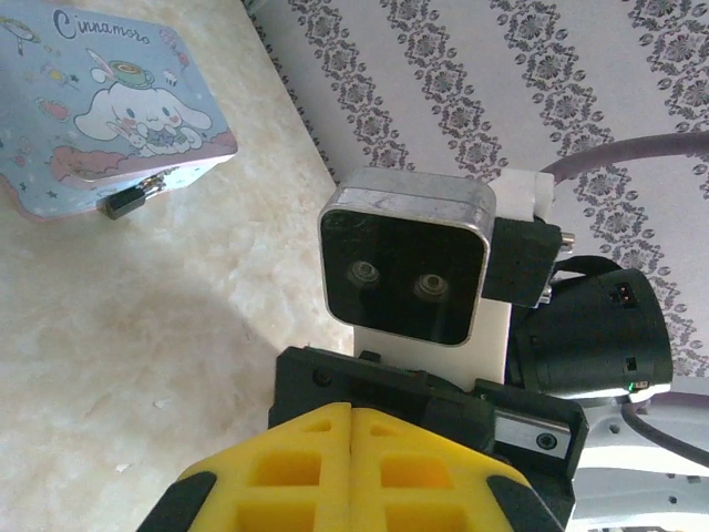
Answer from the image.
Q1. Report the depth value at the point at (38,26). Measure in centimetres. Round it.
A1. Its depth is about 29 centimetres.

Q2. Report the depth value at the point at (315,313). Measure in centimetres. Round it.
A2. Its depth is about 54 centimetres.

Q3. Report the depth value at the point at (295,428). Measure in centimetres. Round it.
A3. Its depth is about 8 centimetres.

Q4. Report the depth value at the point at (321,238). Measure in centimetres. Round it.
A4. Its depth is about 11 centimetres.

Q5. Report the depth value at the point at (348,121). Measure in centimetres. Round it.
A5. Its depth is about 74 centimetres.

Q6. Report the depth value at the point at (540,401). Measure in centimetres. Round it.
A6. Its depth is about 14 centimetres.

